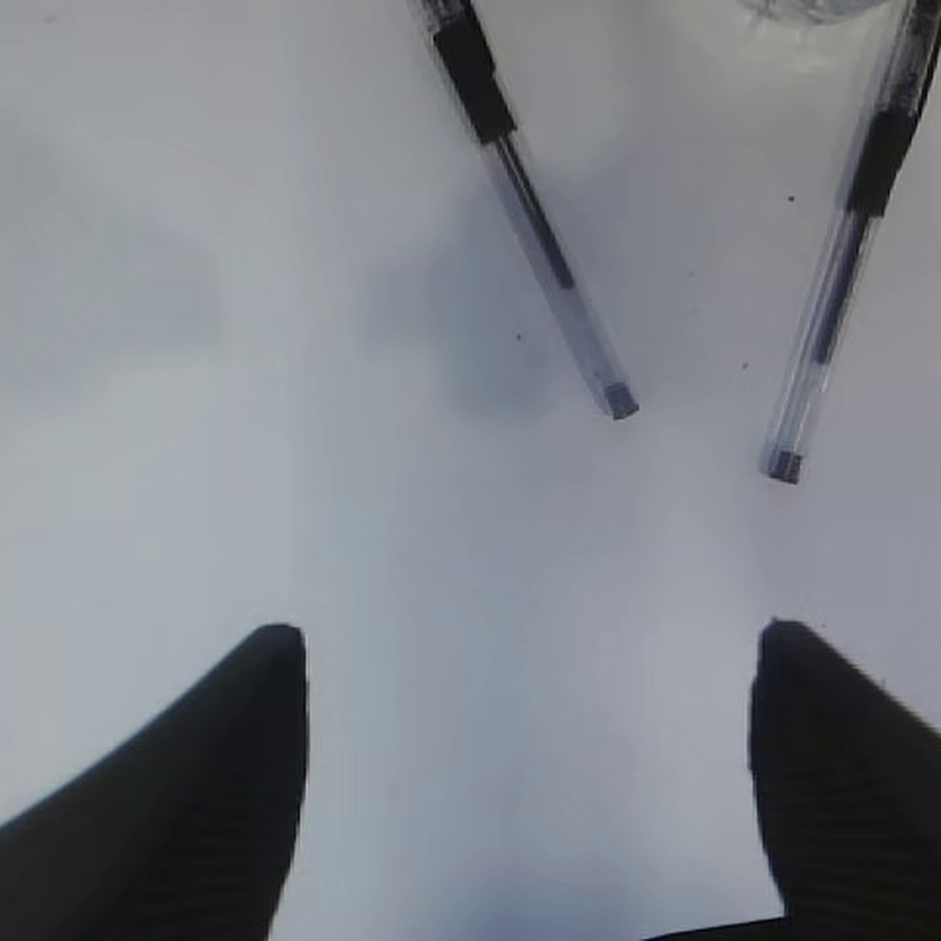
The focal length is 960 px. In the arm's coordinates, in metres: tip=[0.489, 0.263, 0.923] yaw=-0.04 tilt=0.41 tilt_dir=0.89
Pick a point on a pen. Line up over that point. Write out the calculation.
Pen: at (916, 40)
Where the gripper would land: (389, 530)
Gap right in the image ≈ 0.154 m
Gap up in the image ≈ 0.144 m
Image right, in the arm's axes = (cos(yaw), sin(yaw)) = (cos(-0.04), sin(-0.04)) = (0.999, -0.040)
Image up, in the arm's axes = (-sin(yaw), cos(yaw)) = (0.040, 0.999)
Move = gap right × image right + gap up × image up = 0.154 × (0.999, -0.040) + 0.144 × (0.040, 0.999) = (0.160, 0.138) m
Target = tip + move = (0.489, 0.263) + (0.160, 0.138) = (0.649, 0.401) m
Distance to move = √(0.160² + 0.138²) = 0.211 m
Lined up before moving (within 0.02 m)? 0.211 ≥ 0.02, so no
